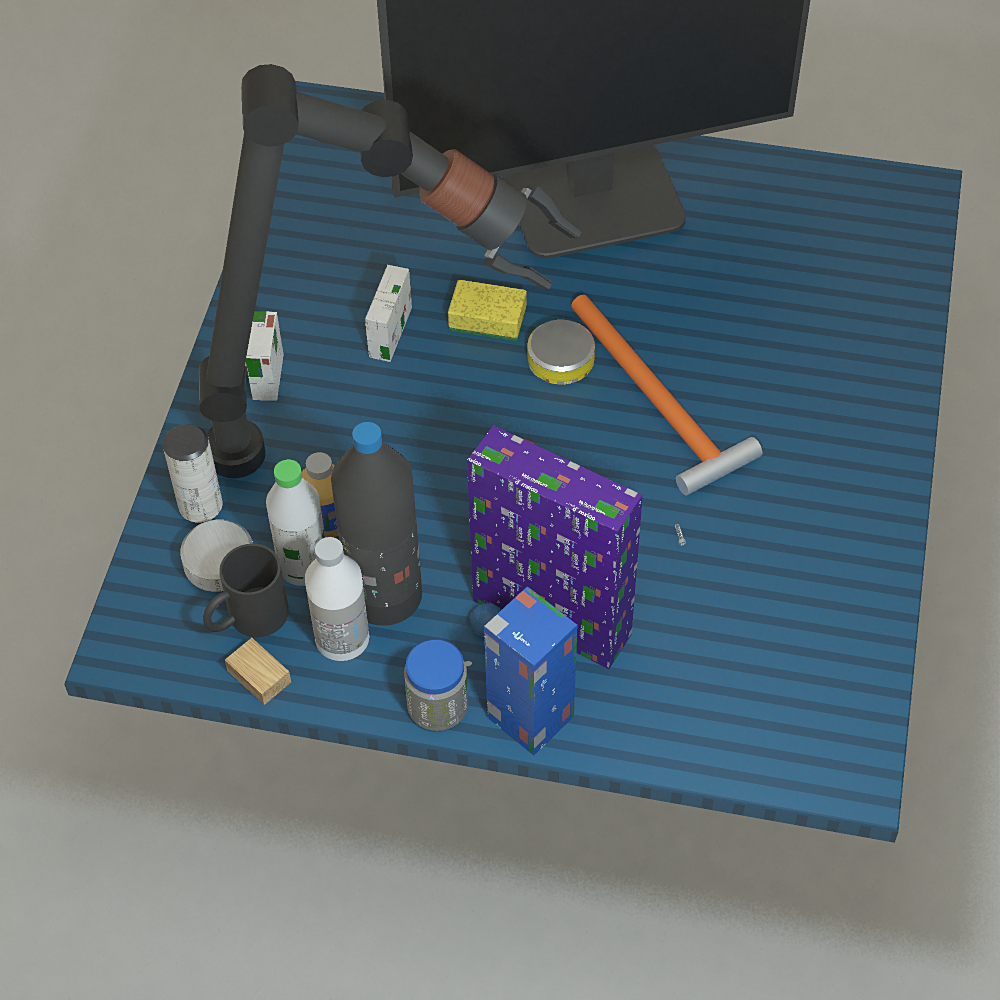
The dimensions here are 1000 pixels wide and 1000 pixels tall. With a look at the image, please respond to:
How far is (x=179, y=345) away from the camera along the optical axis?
365.0 cm

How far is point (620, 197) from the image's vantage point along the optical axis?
265.4 centimetres

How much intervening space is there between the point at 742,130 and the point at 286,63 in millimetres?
957

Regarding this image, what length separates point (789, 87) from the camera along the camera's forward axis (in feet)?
8.470

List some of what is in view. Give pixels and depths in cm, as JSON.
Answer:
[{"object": "box", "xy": [530, 670], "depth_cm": 203.1}]

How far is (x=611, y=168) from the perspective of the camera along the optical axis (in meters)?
2.630

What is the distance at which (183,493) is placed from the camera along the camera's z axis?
2.314 meters

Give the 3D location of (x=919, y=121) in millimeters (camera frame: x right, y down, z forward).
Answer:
(848, -765, 3965)

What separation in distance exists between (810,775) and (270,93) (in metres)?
0.932

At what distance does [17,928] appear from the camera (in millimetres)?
2986

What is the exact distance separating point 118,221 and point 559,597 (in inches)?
76.99

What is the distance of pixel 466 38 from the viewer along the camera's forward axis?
2366mm

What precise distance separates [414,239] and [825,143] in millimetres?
1556

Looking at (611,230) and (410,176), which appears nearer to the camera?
(410,176)

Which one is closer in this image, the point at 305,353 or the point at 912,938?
the point at 305,353

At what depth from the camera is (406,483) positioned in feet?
6.891

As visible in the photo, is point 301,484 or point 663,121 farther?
point 663,121

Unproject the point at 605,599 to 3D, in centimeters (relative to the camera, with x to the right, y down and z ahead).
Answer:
(11.4, 10.8, 212.7)
